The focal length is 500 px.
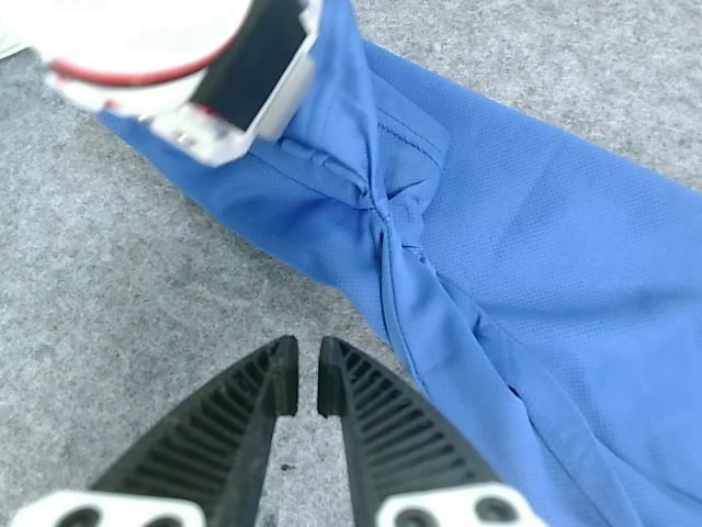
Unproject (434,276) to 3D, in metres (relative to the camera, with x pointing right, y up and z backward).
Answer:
(0.032, -0.007, -0.174)

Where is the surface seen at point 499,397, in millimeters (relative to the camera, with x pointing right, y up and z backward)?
(49, -45, -158)

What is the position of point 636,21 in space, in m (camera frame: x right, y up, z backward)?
(0.132, 0.106, -0.224)

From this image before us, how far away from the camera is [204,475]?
0.084 m

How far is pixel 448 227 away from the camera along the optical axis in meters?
0.182

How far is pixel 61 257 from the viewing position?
0.206m

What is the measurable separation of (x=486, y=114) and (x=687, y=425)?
135 millimetres

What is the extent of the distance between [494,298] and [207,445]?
4.62 inches

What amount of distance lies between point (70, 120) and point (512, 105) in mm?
194

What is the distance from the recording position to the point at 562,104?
0.215 metres

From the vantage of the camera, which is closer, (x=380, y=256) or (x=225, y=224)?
(x=380, y=256)

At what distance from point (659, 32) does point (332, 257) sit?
0.183 m

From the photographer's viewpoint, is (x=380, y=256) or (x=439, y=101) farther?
(x=439, y=101)

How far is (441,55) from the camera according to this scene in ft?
0.738

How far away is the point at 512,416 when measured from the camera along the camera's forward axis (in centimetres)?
15.8

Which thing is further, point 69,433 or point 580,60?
point 580,60

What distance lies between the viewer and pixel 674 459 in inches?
6.75

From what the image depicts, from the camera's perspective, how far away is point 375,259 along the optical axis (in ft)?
0.561

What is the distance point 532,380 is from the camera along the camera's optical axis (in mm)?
165

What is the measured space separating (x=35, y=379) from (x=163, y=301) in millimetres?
56

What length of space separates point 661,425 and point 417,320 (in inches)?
3.64
